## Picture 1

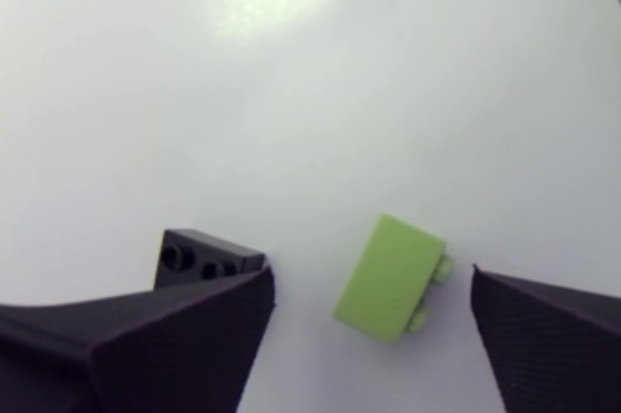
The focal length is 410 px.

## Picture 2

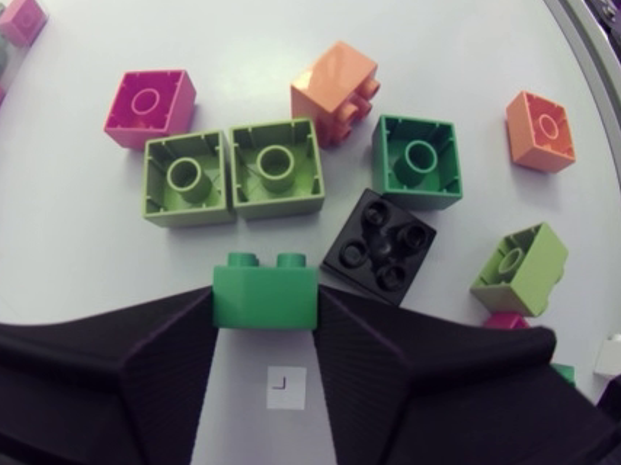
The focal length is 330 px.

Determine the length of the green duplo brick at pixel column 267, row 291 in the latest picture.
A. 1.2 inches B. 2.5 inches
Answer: A
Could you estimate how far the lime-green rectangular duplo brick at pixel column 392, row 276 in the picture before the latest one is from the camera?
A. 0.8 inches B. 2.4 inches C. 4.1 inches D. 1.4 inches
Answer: C
